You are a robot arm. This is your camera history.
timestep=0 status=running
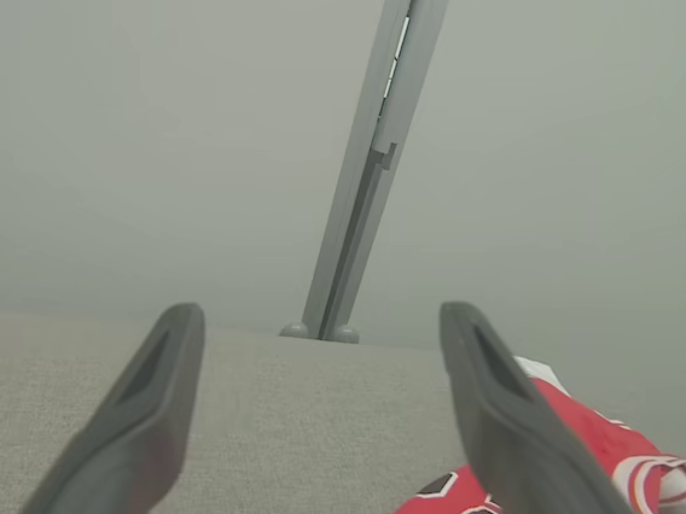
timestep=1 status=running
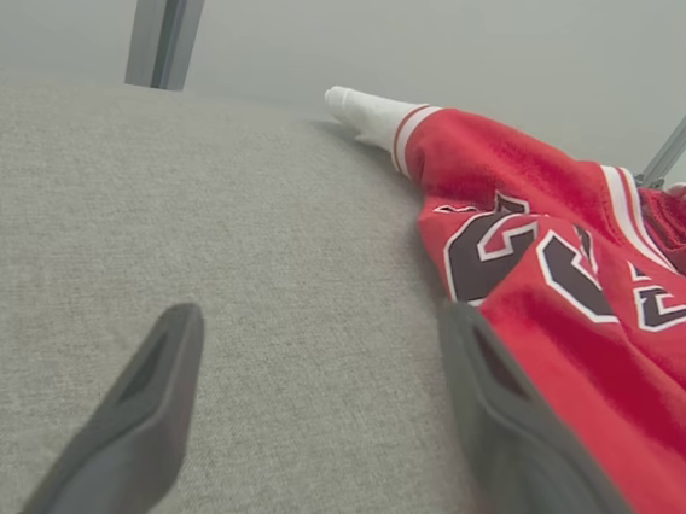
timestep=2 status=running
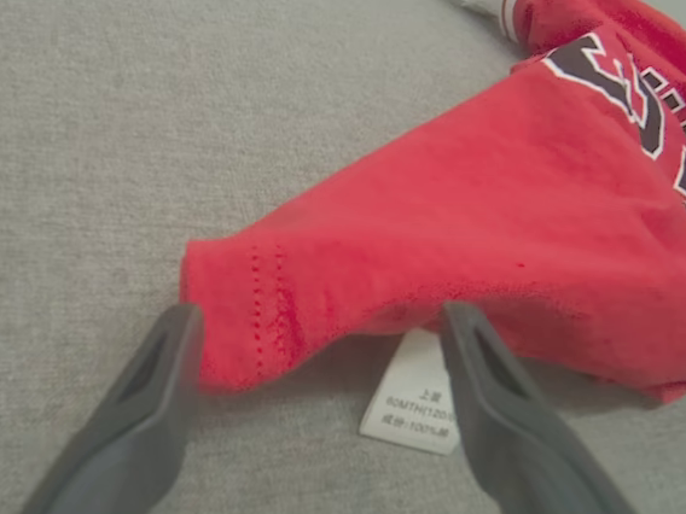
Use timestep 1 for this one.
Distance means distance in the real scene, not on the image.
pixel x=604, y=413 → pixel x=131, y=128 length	25.5 cm
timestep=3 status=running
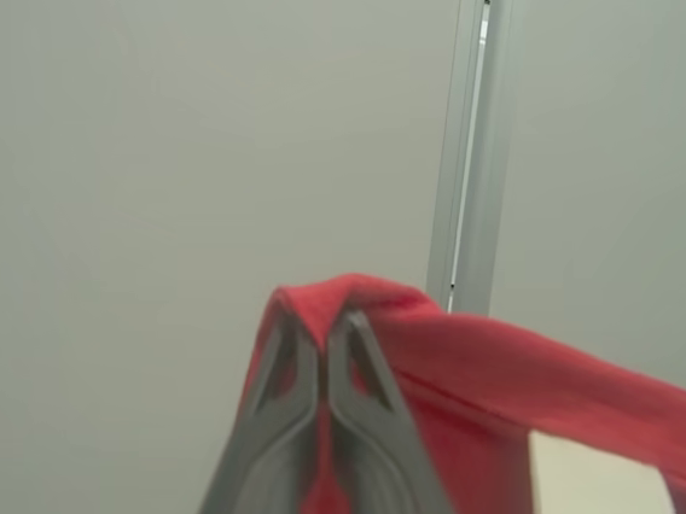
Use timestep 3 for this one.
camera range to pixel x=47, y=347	48.1 cm
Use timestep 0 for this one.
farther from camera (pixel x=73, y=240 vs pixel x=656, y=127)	Pixel x=656, y=127
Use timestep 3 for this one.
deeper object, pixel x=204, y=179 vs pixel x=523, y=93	Pixel x=523, y=93
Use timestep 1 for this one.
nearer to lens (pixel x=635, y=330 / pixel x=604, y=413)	Pixel x=604, y=413
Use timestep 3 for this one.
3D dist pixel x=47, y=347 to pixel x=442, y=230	36.8 cm
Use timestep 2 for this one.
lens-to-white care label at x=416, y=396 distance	14.5 cm
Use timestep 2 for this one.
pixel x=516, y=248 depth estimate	14.1 cm
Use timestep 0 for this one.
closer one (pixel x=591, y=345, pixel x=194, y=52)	Pixel x=194, y=52
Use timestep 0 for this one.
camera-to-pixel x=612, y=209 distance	84.6 cm
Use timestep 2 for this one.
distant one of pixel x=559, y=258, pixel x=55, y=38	Pixel x=55, y=38
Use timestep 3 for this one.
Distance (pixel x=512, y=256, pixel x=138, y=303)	36.7 cm
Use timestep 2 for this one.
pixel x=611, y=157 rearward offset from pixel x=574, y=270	5.2 cm
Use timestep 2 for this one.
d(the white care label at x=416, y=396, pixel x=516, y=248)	4.3 cm
